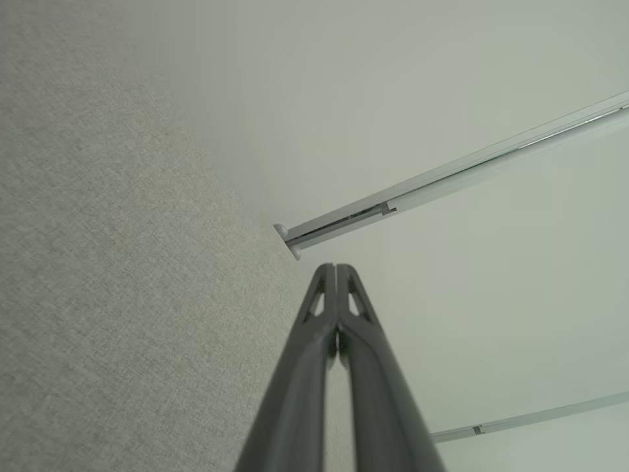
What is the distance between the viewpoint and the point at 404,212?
0.741m

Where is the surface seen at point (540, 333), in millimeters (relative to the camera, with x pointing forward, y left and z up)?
(879, -681, -293)

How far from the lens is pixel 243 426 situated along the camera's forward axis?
226 millimetres

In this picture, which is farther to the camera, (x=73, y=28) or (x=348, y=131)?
(x=348, y=131)

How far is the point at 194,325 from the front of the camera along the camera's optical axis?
226mm

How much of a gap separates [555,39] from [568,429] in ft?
4.244

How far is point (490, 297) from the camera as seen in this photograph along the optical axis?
833 mm

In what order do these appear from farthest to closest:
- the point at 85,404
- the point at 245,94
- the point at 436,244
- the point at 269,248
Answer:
the point at 436,244
the point at 245,94
the point at 269,248
the point at 85,404

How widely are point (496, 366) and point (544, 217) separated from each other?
53.8 cm

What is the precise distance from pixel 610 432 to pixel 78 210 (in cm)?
166.8

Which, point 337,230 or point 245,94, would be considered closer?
point 245,94

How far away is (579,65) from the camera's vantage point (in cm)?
54.9

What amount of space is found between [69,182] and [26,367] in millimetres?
103

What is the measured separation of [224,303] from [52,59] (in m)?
0.201

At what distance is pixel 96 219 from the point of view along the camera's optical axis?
19.6 cm

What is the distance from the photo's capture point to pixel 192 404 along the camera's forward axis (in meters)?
0.199

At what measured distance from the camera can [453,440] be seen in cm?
119.5

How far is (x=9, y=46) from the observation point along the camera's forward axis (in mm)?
195

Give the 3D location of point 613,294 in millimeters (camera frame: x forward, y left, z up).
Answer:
(788, -830, -160)

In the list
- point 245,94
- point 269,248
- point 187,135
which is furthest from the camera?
point 245,94

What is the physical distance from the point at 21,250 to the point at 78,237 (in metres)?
0.028

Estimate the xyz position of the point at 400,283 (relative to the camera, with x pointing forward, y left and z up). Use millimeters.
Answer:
(842, -232, -129)

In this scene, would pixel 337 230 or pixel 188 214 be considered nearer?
pixel 188 214
